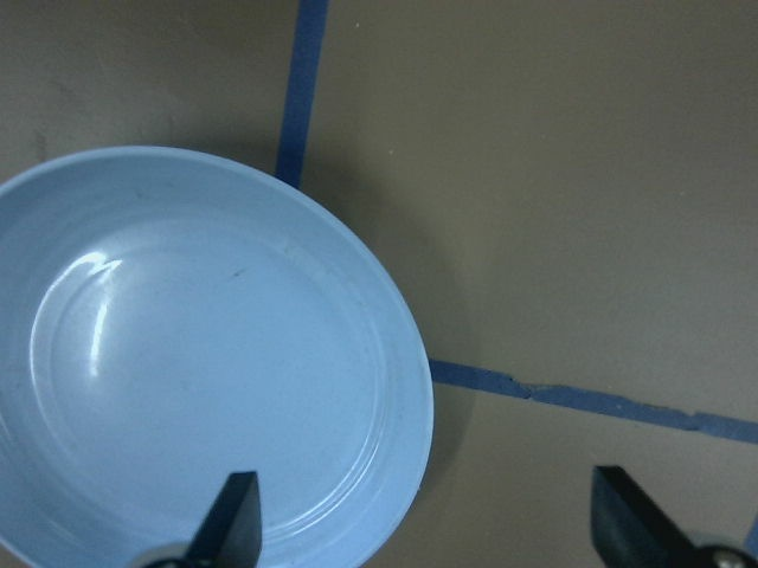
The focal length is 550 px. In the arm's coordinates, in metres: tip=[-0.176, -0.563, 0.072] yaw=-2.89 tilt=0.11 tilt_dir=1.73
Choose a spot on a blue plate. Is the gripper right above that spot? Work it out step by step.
Blue plate: at (204, 330)
Where the gripper would land: (413, 404)
Gap right in the picture ≈ -0.083 m
Gap up in the picture ≈ 0.026 m
Picture right, in the arm's axes = (cos(yaw), sin(yaw)) = (cos(-2.89), sin(-2.89)) = (-0.969, -0.249)
Picture up, in the arm's axes = (-sin(yaw), cos(yaw)) = (0.249, -0.969)
Move = gap right × picture right + gap up × picture up = -0.083 × (-0.969, -0.249) + 0.026 × (0.249, -0.969) = (0.087, -0.005) m
New position = tip + move = (-0.176, -0.563) + (0.087, -0.005) = (-0.089, -0.568) m
Length of the move = √(0.087² + (-0.005)²) = 0.087 m
Lined up (within 0.02 m)? 0.087 ≥ 0.02, so no
